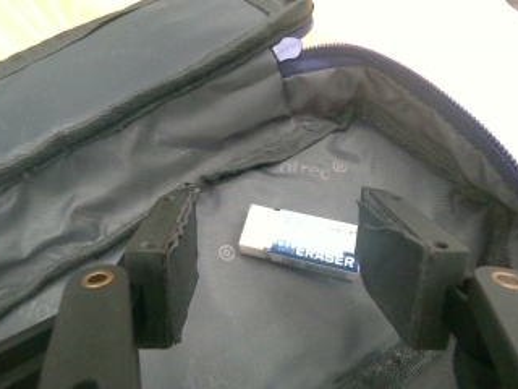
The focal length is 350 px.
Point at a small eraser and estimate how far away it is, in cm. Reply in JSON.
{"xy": [303, 240], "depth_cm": 12.5}
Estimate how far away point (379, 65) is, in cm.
13.8
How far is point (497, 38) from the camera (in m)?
0.194
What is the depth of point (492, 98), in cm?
17.5
